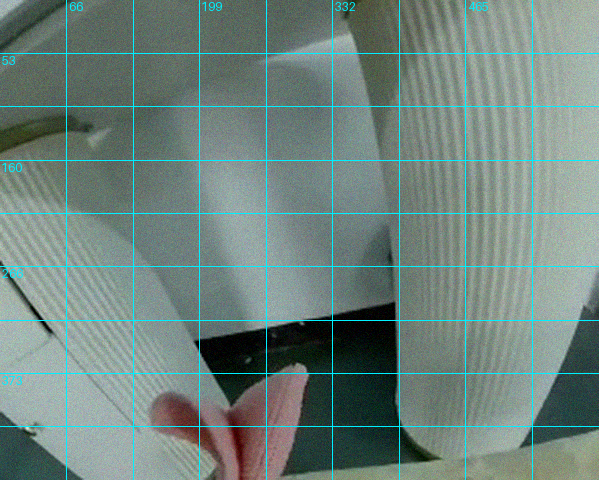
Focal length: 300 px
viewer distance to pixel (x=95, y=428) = 34.8 cm
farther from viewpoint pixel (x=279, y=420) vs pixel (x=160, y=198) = pixel (x=160, y=198)
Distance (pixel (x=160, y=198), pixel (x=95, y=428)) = 55.7 cm
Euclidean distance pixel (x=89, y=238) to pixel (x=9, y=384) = 24.2 cm
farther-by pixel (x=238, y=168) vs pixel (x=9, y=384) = 45.8 cm
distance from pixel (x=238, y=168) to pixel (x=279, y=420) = 69.5 cm
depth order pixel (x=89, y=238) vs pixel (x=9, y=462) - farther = pixel (x=9, y=462)
